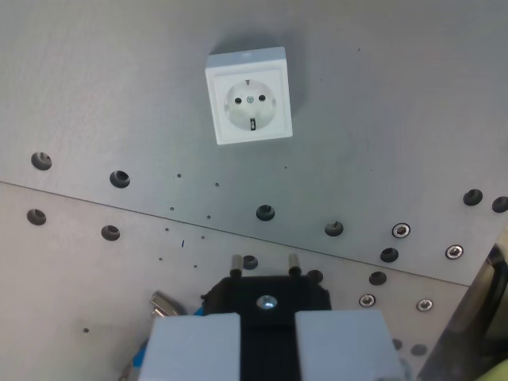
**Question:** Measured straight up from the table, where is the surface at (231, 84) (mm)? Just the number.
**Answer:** 51

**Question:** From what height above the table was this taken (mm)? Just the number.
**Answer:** 404

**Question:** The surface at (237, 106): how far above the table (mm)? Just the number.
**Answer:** 35

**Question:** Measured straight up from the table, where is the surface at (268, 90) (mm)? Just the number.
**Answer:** 44

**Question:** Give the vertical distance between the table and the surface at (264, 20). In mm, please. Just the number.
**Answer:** 0

